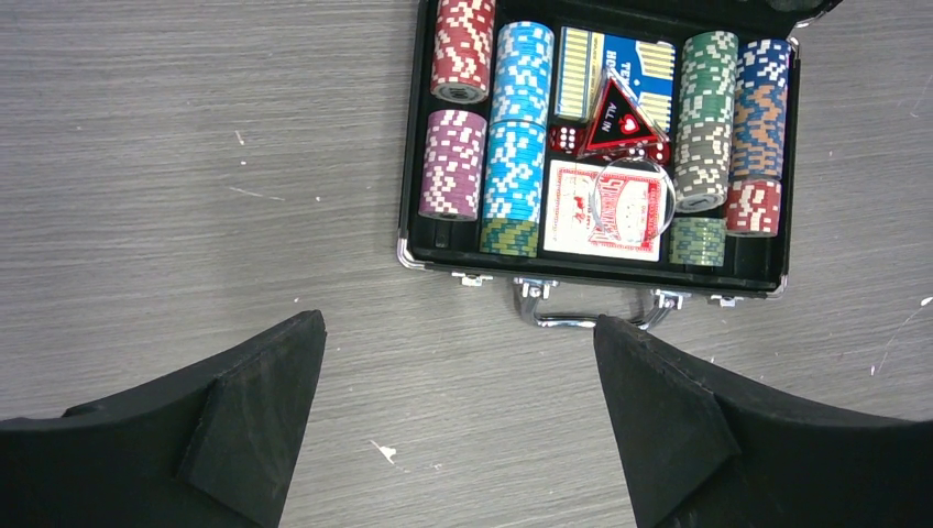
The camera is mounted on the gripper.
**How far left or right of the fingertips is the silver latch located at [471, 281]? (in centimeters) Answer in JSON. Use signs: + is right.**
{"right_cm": 0.7}

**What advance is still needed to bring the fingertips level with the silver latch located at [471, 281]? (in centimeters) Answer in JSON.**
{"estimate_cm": 11.6}

